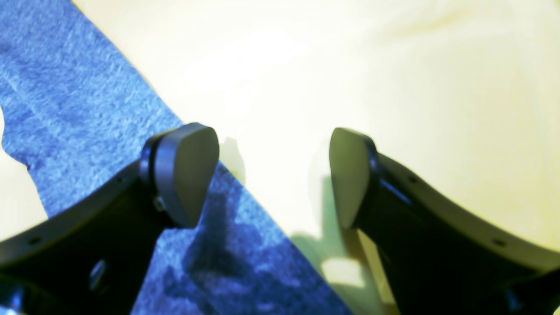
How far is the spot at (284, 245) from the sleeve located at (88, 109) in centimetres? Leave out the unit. 16.4
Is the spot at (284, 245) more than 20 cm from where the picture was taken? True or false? false
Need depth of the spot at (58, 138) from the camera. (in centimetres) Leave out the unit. 16.7
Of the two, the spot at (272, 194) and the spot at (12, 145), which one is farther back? spot at (12, 145)
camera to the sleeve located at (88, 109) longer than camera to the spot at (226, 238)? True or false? true
